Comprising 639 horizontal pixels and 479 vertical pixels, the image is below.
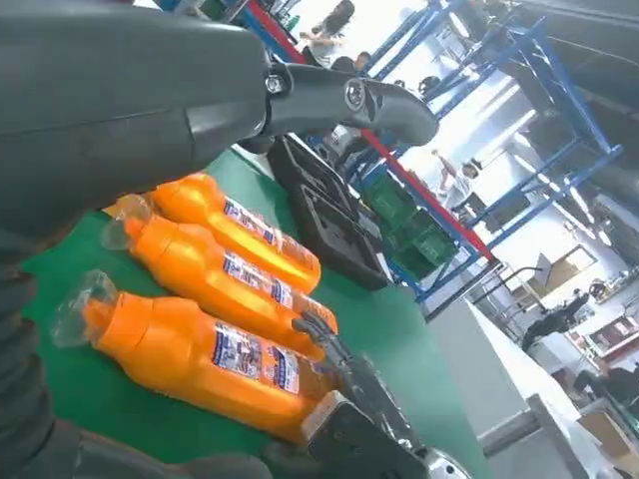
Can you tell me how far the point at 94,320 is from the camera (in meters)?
0.325

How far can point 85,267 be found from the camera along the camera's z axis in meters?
0.383

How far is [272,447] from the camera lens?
38.8 cm

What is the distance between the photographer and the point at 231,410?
1.166 ft

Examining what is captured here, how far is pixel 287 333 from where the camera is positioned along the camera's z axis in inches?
18.62

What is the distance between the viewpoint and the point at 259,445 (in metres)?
0.387

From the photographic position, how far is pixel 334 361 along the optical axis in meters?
0.440

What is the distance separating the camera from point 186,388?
0.334 m
